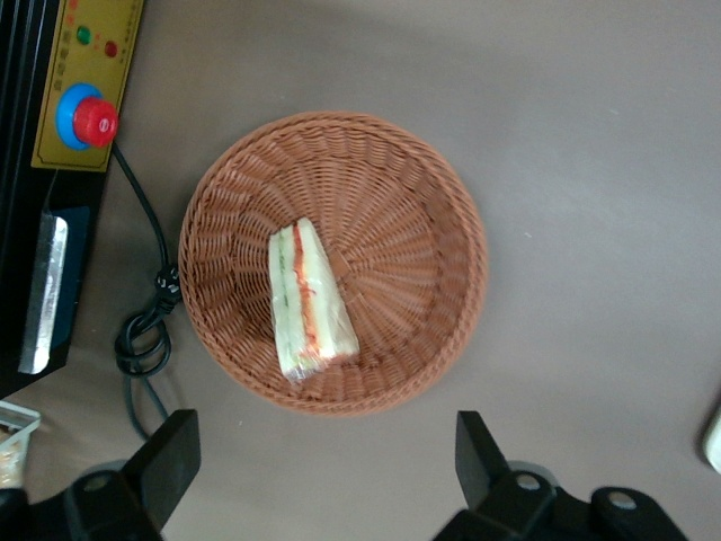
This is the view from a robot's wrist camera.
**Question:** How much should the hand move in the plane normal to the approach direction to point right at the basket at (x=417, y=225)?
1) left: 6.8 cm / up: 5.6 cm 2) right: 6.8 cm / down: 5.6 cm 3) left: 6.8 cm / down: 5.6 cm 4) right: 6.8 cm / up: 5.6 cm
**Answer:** 4

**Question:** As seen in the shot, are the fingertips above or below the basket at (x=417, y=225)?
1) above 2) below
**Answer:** 2

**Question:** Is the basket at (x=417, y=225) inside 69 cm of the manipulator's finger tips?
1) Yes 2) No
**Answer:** 1

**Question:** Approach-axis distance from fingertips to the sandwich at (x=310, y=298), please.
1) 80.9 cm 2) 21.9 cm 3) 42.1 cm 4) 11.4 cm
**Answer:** 2

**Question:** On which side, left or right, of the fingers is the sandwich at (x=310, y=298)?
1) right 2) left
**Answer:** 2

